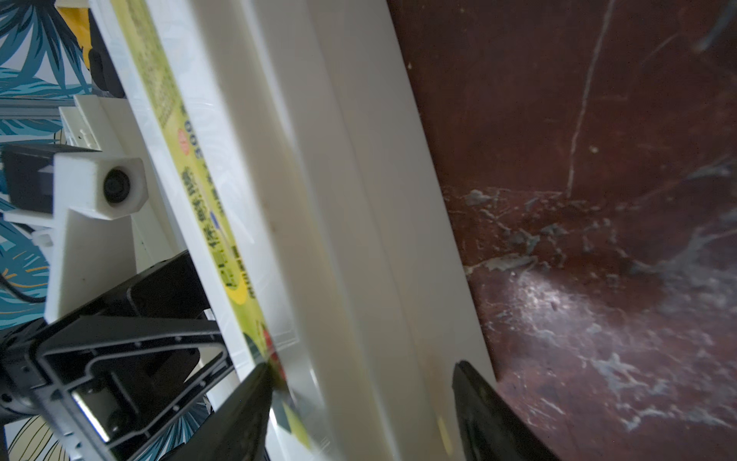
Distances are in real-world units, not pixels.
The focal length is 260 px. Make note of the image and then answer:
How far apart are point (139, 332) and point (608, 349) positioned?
8.09 inches

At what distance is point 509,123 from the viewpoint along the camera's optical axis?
109mm

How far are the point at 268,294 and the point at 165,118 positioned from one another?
5.9cm

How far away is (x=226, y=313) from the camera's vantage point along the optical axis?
9.6 centimetres

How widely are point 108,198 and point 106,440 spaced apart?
0.109 meters

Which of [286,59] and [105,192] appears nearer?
[286,59]

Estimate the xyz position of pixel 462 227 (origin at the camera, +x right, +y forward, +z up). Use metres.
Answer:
(0.052, 0.134, 0.000)

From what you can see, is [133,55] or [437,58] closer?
[133,55]

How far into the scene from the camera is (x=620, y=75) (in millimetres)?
86

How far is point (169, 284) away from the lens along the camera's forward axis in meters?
0.176

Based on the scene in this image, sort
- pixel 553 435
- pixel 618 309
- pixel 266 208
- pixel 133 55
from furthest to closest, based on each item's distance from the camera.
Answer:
pixel 553 435 → pixel 618 309 → pixel 133 55 → pixel 266 208

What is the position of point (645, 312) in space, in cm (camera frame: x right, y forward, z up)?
(10.8, 9.8, -3.0)

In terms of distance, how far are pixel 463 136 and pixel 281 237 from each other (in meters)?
0.099

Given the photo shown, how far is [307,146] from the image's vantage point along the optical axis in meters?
0.063

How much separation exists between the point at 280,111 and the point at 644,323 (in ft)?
0.480

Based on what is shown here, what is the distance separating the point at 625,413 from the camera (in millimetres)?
111

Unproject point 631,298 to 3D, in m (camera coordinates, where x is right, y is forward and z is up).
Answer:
(0.104, 0.100, -0.026)

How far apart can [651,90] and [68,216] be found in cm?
25.0

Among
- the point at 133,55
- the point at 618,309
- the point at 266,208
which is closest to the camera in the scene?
the point at 266,208

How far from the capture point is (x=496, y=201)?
0.120m

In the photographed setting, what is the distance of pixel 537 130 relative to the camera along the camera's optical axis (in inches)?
4.06

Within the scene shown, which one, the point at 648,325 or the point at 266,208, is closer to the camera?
the point at 266,208

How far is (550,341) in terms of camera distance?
0.122 meters
